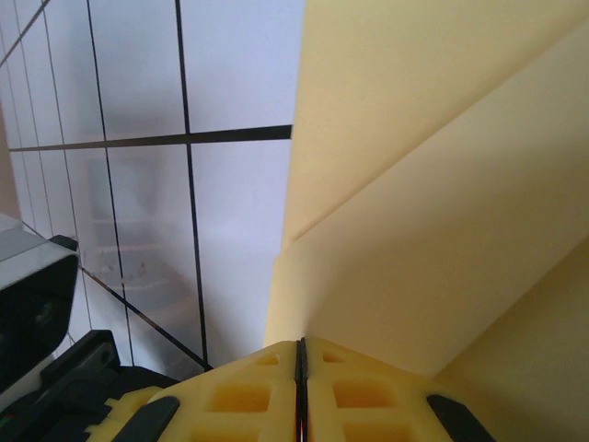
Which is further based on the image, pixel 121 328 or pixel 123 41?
pixel 121 328

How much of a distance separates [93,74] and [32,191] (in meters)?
0.28

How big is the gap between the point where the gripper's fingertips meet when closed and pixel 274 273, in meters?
0.02

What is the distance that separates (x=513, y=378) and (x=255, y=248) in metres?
0.08

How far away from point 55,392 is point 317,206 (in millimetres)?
127

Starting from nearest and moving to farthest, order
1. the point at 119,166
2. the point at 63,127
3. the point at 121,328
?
1. the point at 119,166
2. the point at 121,328
3. the point at 63,127

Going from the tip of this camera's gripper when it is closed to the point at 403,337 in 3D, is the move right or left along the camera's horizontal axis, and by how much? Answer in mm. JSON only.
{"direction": "right", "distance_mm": 20}

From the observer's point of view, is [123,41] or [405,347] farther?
[123,41]

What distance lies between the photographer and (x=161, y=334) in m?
0.20

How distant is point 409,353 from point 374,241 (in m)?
0.02

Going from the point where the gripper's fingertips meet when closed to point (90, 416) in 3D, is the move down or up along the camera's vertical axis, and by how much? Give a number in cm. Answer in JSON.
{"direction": "down", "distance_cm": 3.5}

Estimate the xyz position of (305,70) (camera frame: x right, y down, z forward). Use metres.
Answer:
(0.003, -0.040, 0.094)

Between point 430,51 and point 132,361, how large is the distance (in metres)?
0.25

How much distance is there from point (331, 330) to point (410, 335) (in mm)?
20

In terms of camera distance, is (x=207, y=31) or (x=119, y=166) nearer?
(x=207, y=31)

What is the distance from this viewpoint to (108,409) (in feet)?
0.43

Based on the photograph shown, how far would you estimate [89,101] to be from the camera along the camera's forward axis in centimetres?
22.2

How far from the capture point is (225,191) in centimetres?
13.0

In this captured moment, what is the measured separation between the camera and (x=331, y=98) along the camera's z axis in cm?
8.6

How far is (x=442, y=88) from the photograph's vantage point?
0.220 ft

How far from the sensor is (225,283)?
141 mm

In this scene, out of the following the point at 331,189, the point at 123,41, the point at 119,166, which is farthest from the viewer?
the point at 119,166

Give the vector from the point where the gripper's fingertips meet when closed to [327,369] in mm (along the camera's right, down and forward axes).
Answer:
(5, -5, -21)

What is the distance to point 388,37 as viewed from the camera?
0.08 m

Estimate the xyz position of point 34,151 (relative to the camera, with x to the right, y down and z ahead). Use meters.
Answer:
(-0.269, -0.076, 0.373)

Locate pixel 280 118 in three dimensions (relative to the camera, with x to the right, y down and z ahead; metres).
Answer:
(-0.004, -0.031, 0.104)

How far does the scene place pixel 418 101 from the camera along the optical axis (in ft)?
0.23
